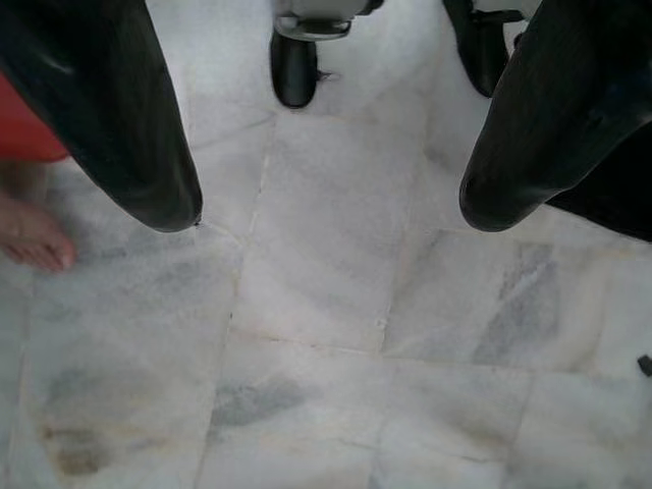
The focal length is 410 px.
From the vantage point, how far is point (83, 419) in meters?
0.687

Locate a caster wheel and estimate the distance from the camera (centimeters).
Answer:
(296, 66), 59.6 centimeters

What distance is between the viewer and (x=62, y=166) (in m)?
0.621

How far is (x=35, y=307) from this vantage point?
64.9 centimetres

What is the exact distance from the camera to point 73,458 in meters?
0.697

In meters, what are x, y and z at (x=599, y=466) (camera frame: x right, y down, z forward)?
(0.577, 0.453, 0.852)

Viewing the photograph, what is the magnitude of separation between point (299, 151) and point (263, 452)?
53.7cm

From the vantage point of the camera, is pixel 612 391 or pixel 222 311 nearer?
pixel 222 311

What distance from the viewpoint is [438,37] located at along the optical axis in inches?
24.86

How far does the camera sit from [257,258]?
26.49 inches

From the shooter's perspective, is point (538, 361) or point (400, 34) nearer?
point (400, 34)

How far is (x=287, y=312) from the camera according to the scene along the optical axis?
0.697 m

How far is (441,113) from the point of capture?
0.657 meters

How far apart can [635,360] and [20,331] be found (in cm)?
112.3

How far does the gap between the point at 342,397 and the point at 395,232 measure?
1.026 feet

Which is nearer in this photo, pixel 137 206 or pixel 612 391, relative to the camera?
pixel 137 206

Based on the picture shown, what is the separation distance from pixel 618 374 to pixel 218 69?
932 mm

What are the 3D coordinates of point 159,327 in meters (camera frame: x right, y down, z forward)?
(-0.276, 0.127, 0.676)
